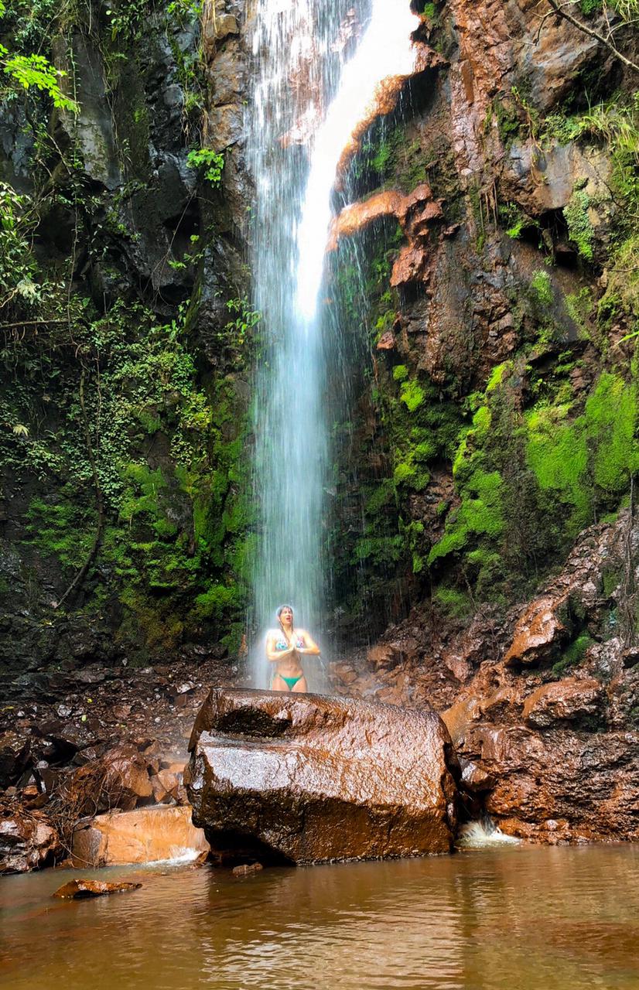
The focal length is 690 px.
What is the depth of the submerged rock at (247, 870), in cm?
465.2
